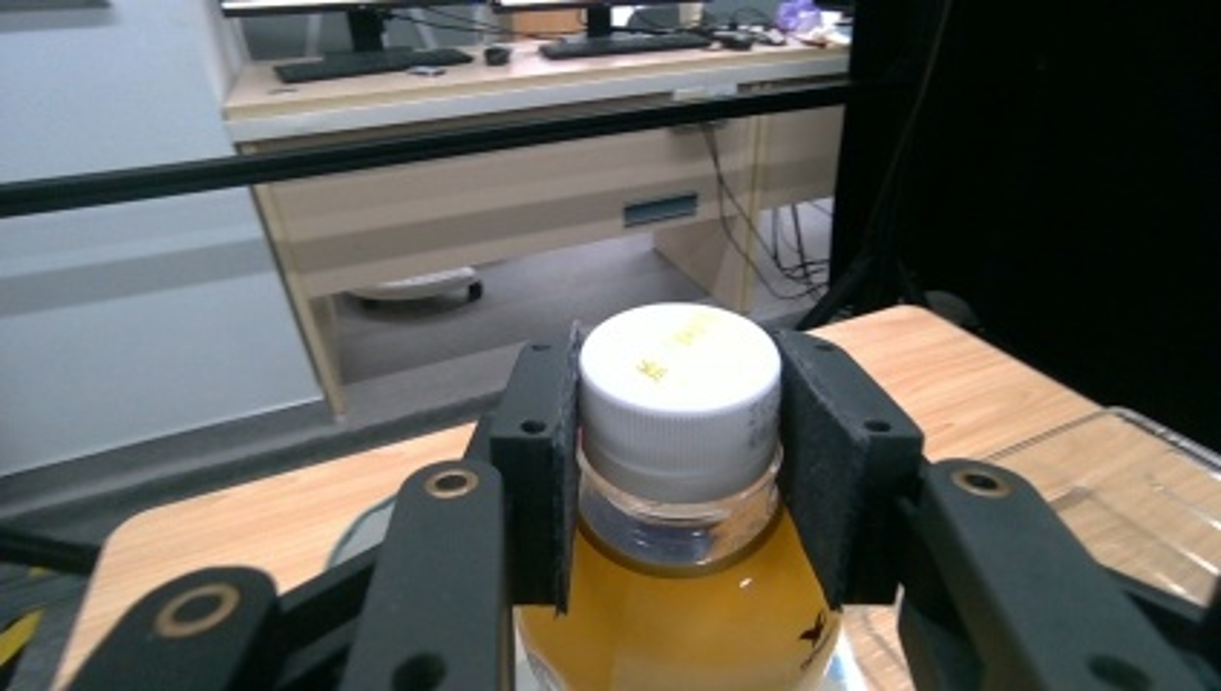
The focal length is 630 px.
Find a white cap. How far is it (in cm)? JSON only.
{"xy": [681, 361], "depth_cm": 8.6}
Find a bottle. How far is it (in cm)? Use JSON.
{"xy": [701, 611], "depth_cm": 8.2}
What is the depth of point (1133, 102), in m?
1.165
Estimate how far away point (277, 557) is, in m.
0.443
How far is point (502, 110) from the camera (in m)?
1.312
